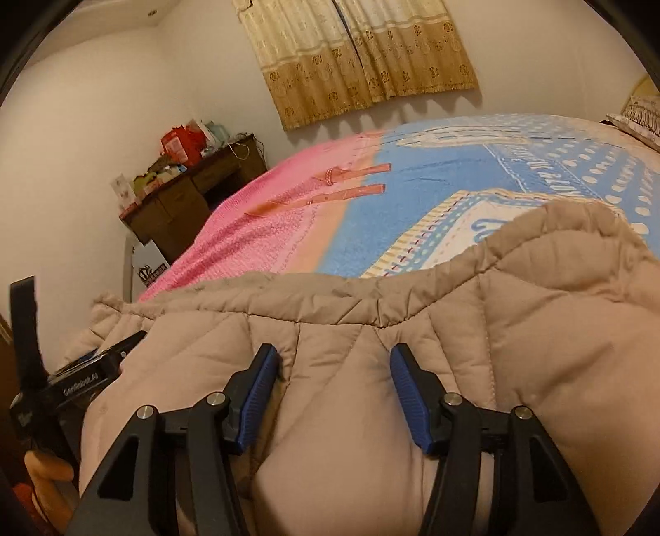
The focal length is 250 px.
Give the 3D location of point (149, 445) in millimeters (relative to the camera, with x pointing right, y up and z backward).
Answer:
(-53, -47, -46)

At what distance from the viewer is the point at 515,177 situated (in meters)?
0.28

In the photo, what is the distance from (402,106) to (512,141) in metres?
1.33

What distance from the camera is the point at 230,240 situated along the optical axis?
36.3 cm

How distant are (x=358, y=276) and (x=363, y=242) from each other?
5.6 centimetres

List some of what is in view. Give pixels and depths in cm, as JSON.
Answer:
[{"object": "blue patterned cover", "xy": [495, 165], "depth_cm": 32.2}]

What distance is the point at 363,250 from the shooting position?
263 mm

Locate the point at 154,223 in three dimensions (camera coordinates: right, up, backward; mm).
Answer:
(-1146, 374, -1284)

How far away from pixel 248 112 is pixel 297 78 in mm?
561

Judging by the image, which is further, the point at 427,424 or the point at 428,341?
the point at 428,341

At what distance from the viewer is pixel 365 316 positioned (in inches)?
5.87

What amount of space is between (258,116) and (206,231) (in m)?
1.77

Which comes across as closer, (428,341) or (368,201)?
(428,341)

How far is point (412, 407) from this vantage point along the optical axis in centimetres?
8.0

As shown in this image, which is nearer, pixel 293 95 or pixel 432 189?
pixel 432 189

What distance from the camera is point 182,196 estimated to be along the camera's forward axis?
1.30m

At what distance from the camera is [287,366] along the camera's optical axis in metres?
0.13

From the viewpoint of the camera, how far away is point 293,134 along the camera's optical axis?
178.3cm
